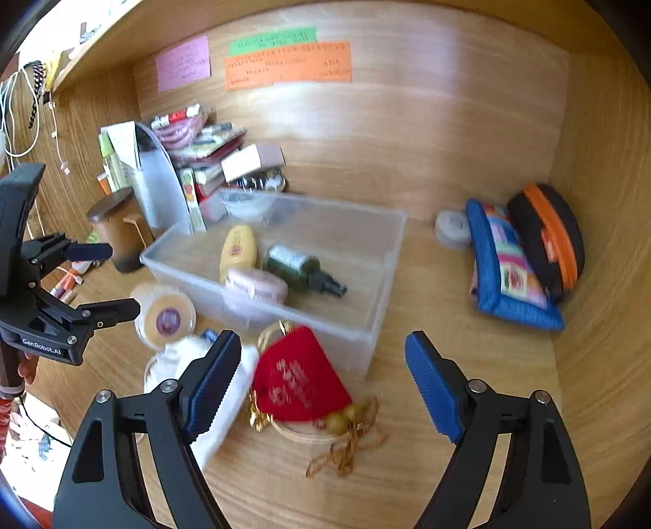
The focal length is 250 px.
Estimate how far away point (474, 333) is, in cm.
23.0
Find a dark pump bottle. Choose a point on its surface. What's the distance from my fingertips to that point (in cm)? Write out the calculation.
Where the fingertips would meet: pixel (324, 339), depth: about 12.9 cm
Dark pump bottle: pixel (301, 272), depth: about 24.9 cm
Forward = object depth - fingertip depth = 24.9 - 12.9 = 12.0 cm
Right of the fingertips: about -2.1 cm
Down from the fingertips: about -3.4 cm
Total distance = sqrt(forward^2 + right^2 + down^2) = sqrt(12.0^2 + (-2.1)^2 + (-3.4)^2) = 12.6 cm
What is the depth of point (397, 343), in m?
0.23
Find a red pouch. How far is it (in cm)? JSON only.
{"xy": [297, 384], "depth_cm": 16.5}
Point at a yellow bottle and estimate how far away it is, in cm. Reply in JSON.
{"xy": [238, 252], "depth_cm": 29.2}
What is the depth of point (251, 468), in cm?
14.8
